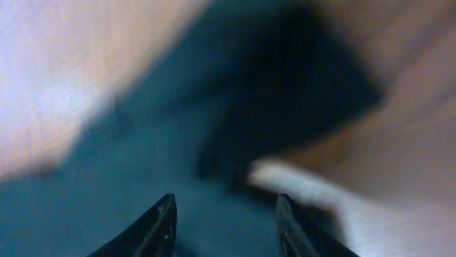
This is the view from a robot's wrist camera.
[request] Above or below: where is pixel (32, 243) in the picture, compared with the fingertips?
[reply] below
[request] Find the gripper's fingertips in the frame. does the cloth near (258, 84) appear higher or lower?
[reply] higher
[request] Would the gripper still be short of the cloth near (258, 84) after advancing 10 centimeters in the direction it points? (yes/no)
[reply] no
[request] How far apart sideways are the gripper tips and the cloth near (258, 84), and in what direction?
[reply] right 1.9 centimeters
